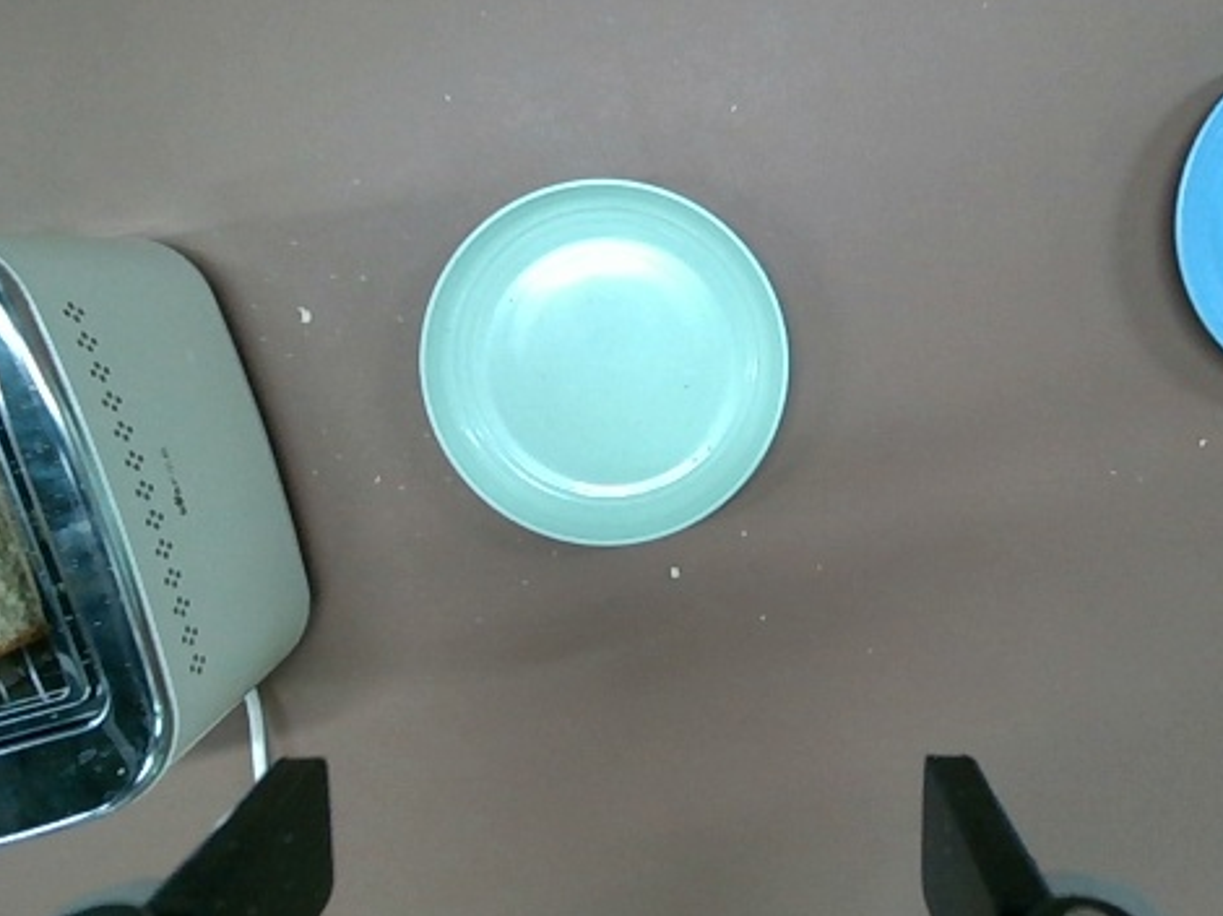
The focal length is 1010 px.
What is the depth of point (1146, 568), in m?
0.59
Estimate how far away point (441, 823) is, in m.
0.60
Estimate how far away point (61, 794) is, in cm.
41.4
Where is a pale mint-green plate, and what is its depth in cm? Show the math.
Location: (607, 344)
Edge pixels: (420, 363), (787, 363)
Apparent size = 787 - 420 = 367 px
Actual size ≈ 20.0 cm
Depth = focal length · actual size / apparent size = 1010 · 20.0 / 367 = 55.0 cm
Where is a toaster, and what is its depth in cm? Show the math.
Location: (92, 357)
Edge pixels: (80, 240), (80, 821)
Apparent size = 821 - 240 = 581 px
Actual size ≈ 25.2 cm
Depth = focal length · actual size / apparent size = 1010 · 25.2 / 581 = 43.8 cm
